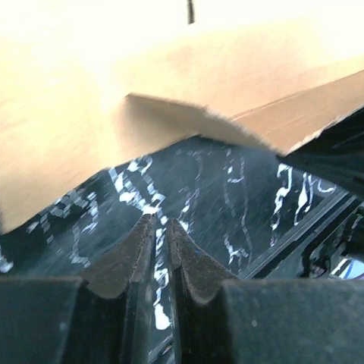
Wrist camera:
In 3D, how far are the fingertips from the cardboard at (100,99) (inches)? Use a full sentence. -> Measured at the fingertips, my distance to the cardboard at (100,99) is 2.5 in.
